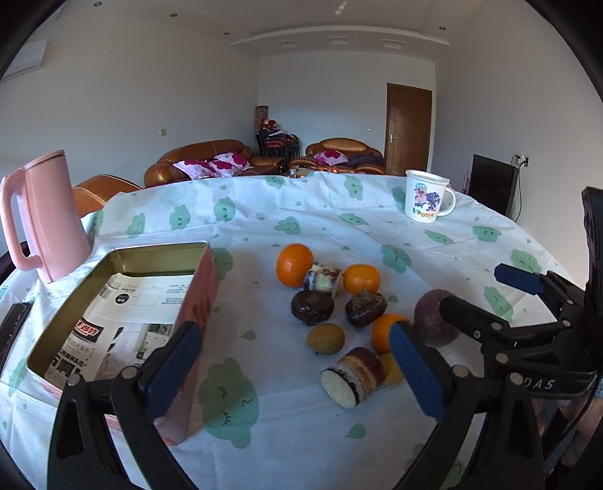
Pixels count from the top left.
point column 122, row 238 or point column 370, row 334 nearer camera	point column 370, row 334
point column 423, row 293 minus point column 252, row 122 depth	-382 centimeters
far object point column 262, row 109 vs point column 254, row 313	point column 262, row 109
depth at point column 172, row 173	218 centimeters
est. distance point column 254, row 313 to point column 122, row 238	33 centimeters
